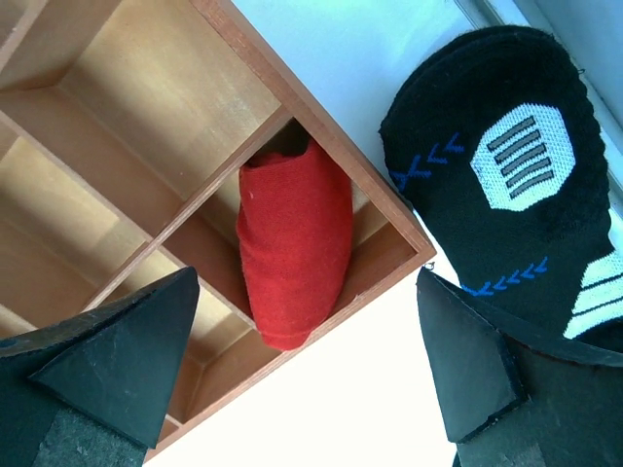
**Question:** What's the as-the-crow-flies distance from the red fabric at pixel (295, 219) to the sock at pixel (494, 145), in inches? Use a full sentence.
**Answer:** The straight-line distance between the red fabric at pixel (295, 219) and the sock at pixel (494, 145) is 4.0 in.

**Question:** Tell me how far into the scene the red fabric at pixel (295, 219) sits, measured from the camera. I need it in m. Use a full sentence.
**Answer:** Relative to the camera, the red fabric at pixel (295, 219) sits at a depth of 0.157 m.

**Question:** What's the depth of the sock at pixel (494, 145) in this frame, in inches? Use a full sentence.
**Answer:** The distance from the camera to the sock at pixel (494, 145) is 7.1 in.

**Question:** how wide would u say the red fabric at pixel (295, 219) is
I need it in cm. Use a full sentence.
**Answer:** From the image, the width of the red fabric at pixel (295, 219) is estimated at 5.2 cm.

